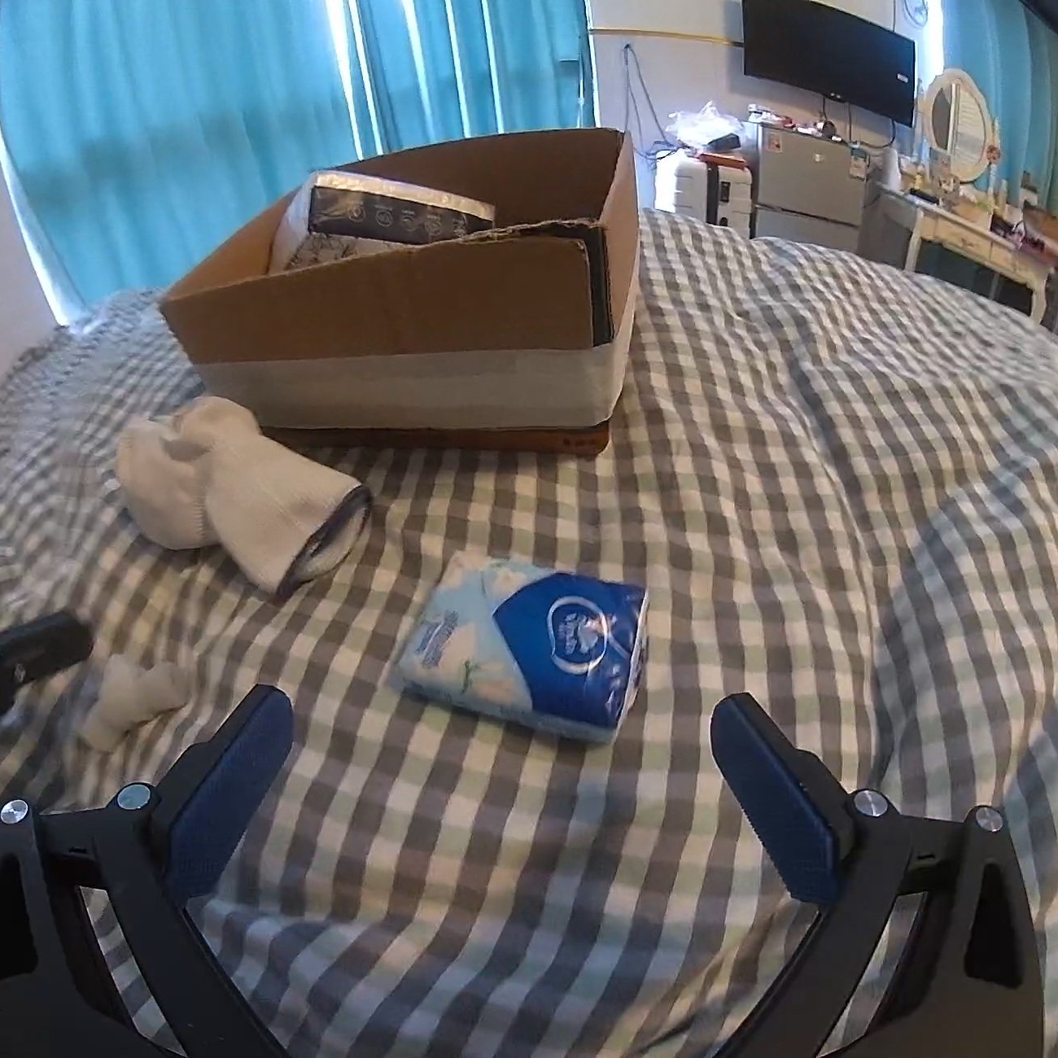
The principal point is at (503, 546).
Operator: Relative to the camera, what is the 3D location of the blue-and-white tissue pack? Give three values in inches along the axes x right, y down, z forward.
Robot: [0.3, 1.2, 5.9]
